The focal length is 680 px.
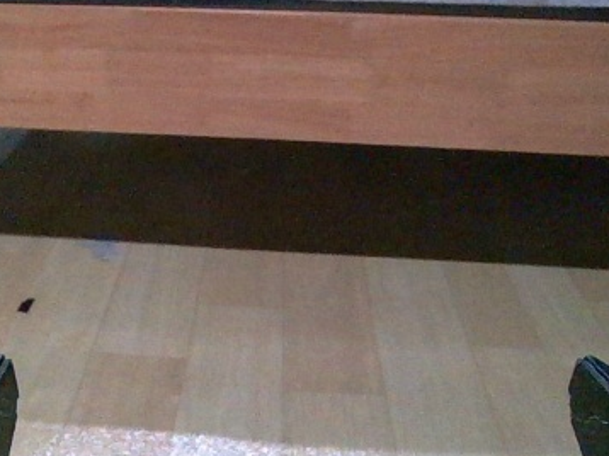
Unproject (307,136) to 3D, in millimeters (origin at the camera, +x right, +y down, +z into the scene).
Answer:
(1, -116, 870)

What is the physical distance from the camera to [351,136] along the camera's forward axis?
87.2 centimetres

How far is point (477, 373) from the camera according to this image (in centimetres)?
91.3

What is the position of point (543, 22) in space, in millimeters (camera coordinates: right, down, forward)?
(276, -239, 820)

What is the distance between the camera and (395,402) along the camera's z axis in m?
0.86

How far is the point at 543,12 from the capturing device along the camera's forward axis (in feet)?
2.75

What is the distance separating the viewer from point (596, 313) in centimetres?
103.2

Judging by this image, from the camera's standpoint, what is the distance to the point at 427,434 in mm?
812

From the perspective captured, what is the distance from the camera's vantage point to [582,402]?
10.1 centimetres

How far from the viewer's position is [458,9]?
0.82 meters

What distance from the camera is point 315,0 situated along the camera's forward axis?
2.680 feet
